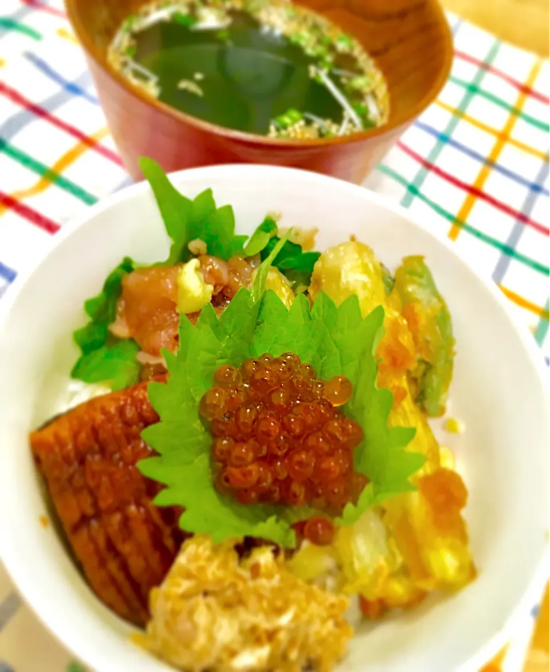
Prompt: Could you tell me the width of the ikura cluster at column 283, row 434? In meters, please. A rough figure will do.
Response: 0.04 meters

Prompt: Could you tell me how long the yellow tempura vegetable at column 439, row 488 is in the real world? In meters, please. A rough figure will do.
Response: 0.09 meters

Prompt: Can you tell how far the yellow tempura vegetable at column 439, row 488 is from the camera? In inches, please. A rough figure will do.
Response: 9 inches

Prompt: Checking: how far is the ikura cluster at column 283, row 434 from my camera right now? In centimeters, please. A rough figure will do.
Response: 23 centimeters

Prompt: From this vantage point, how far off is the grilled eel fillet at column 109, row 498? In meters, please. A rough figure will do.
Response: 0.23 meters

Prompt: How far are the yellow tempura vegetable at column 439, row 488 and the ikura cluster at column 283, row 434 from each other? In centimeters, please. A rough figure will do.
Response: 4 centimeters

